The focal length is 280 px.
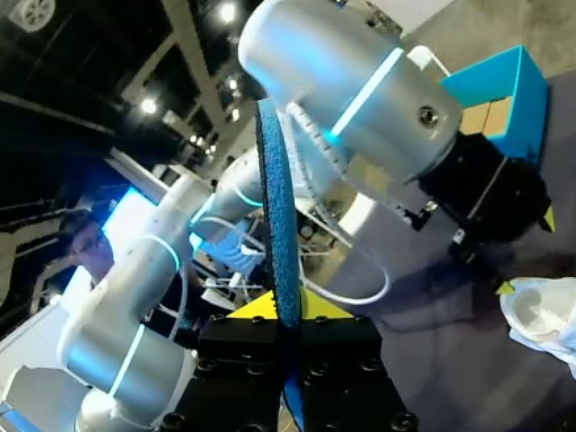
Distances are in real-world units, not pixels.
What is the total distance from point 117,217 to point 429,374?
186.0cm

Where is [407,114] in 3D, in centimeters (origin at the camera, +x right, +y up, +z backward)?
(8.6, 7.1, -17.6)

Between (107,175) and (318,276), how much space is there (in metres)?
5.994

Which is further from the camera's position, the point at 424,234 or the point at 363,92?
the point at 424,234

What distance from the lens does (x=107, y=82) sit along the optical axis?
4478mm

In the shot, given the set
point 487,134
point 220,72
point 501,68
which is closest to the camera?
point 501,68

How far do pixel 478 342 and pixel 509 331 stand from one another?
62 millimetres

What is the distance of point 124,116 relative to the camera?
5.634 m

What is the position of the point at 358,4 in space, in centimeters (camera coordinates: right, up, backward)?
(174.1, 515.5, -518.7)

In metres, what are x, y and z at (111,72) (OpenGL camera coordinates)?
(-3.784, 2.908, -4.393)

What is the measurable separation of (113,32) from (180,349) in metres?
5.909

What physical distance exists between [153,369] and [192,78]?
25.575 ft

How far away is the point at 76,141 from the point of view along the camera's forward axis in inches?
187.10

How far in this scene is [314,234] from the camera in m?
3.721

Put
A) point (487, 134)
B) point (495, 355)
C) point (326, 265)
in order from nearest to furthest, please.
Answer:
point (495, 355) < point (487, 134) < point (326, 265)

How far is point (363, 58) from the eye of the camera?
170 mm

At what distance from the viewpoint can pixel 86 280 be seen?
148.6 cm

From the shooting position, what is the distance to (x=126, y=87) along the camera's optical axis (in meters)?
5.084

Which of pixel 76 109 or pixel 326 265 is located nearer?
pixel 326 265

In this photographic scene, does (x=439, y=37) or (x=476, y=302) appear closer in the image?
(x=476, y=302)

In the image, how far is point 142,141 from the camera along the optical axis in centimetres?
674.2

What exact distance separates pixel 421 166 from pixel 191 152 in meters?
7.850

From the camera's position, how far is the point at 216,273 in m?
4.639
